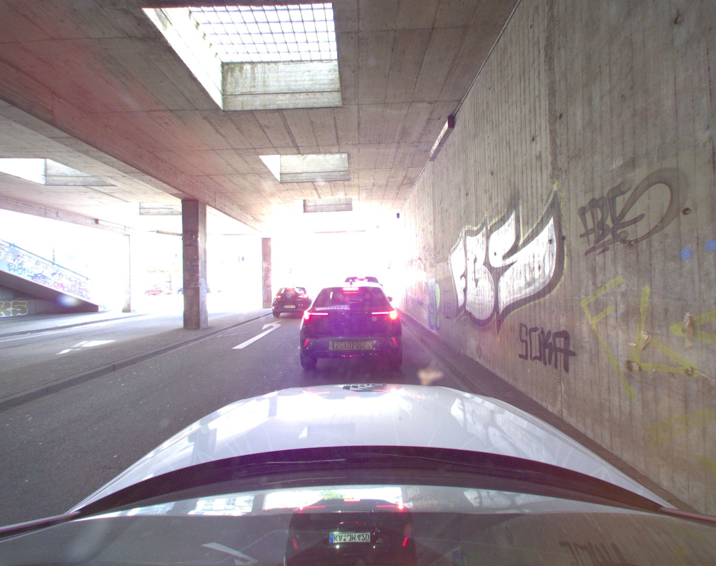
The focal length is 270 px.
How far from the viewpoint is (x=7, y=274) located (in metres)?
11.8

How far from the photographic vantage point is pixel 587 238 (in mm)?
2428

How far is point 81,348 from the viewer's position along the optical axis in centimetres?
681

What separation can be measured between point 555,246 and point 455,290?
3039 mm

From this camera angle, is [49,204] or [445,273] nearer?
[445,273]

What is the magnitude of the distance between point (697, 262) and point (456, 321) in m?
4.29

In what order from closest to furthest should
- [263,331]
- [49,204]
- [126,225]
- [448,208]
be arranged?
[448,208], [263,331], [49,204], [126,225]

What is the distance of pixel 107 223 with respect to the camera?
1444 centimetres

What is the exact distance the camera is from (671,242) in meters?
1.76

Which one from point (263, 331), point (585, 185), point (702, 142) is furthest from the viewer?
point (263, 331)

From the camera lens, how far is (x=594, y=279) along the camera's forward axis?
2.35m

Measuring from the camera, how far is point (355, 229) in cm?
1736

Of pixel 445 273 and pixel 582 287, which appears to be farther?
pixel 445 273

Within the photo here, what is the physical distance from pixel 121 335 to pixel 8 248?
29.0 ft

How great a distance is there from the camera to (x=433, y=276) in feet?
25.0

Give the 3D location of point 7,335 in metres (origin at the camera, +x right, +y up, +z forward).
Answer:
(-12.06, -1.77, 9.56)

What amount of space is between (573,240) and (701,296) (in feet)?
3.53

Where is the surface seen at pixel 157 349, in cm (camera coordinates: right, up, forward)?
(-441, -144, 607)

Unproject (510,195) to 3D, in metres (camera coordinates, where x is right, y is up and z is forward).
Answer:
(2.06, 1.16, 3.60)

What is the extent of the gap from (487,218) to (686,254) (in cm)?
272

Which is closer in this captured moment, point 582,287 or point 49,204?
point 582,287

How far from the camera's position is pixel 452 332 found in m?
6.06

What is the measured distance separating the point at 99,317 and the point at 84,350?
1042 cm
